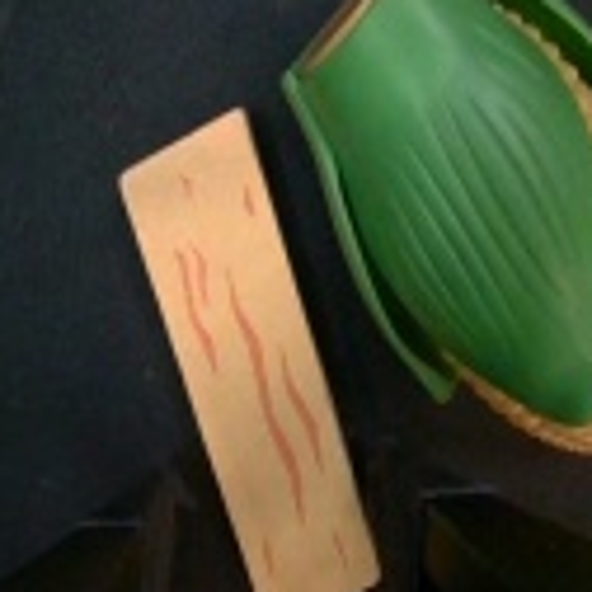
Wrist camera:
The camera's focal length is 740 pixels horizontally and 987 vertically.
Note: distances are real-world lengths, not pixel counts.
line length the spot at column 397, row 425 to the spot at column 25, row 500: 8.3cm
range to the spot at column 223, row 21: 14.5cm
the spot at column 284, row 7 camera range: 14.4cm
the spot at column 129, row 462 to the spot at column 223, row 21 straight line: 7.2cm
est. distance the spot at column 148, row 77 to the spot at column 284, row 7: 2.8cm
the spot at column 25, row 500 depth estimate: 16.0cm
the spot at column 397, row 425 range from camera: 15.5cm
